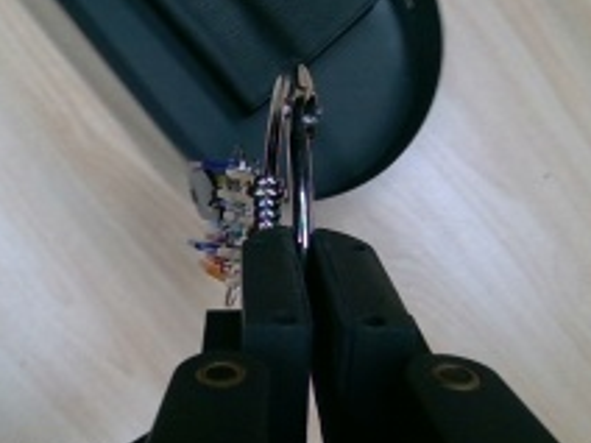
Of the surface at (372, 394) and the surface at (327, 71), the camera is closer to the surface at (372, 394).
Of the surface at (536, 324) and the surface at (327, 266), the one sitting further away is the surface at (536, 324).
The surface at (536, 171) lies at roughly 0.364 m from the camera.
The surface at (508, 23) has a depth from the camera of 0.355 m.
The distance separating the surface at (536, 324) and the surface at (327, 266) is roughly 0.309 m.
